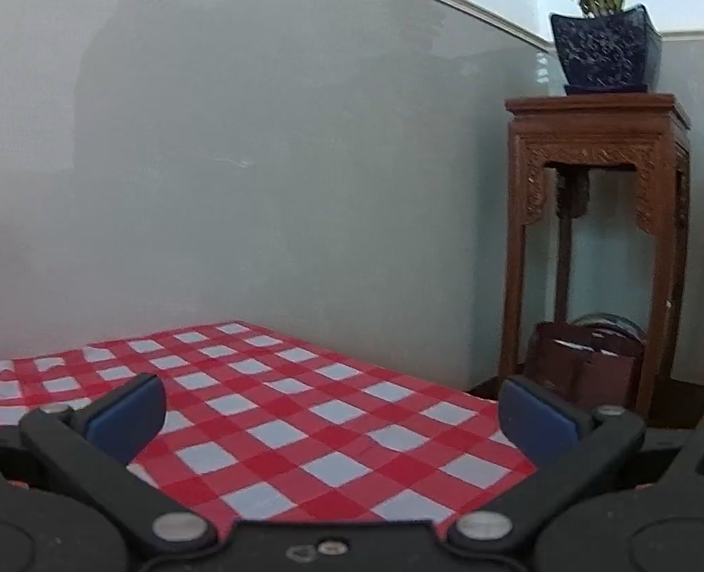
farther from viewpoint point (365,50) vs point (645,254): point (645,254)
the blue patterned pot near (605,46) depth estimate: 76.6 cm
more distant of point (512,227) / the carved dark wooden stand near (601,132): point (512,227)
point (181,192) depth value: 59.1 cm
